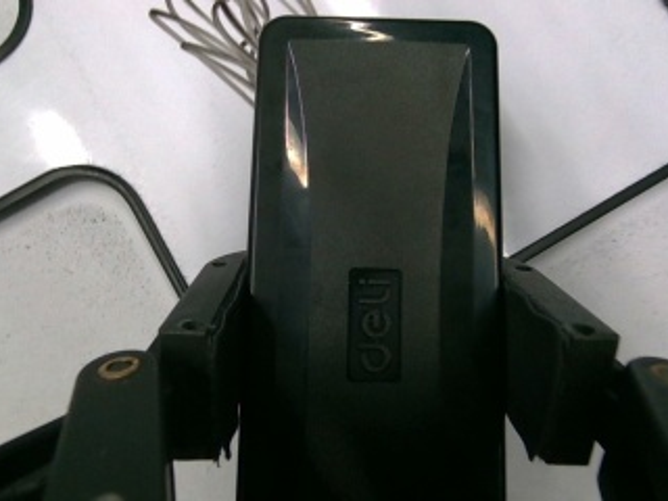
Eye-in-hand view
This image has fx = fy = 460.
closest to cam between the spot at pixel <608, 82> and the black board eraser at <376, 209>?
the black board eraser at <376, 209>
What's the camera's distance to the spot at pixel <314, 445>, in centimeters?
7.6 cm
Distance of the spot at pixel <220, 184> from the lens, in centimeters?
12.3 cm
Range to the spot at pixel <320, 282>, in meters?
0.078 m
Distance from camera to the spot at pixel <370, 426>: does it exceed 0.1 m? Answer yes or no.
no
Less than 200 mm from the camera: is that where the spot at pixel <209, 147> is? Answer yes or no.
yes
